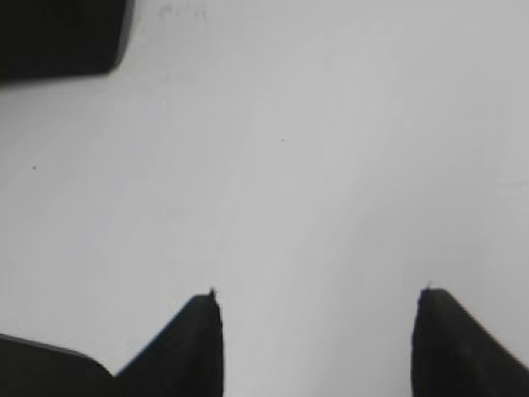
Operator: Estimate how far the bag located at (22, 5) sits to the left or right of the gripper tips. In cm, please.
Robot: 16.4 centimeters to the left
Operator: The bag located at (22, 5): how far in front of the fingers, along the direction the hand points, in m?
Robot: 0.270 meters
